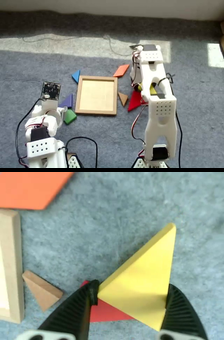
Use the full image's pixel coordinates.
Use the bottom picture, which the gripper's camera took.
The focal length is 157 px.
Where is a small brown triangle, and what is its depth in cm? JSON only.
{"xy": [42, 293], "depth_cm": 13.2}
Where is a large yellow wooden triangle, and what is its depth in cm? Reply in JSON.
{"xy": [147, 270], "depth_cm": 10.0}
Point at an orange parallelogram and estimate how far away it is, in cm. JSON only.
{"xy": [32, 187], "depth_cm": 8.3}
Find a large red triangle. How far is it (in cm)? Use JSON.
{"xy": [105, 313], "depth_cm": 14.3}
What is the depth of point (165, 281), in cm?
10.4
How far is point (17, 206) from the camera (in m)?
0.090
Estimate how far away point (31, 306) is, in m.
0.159
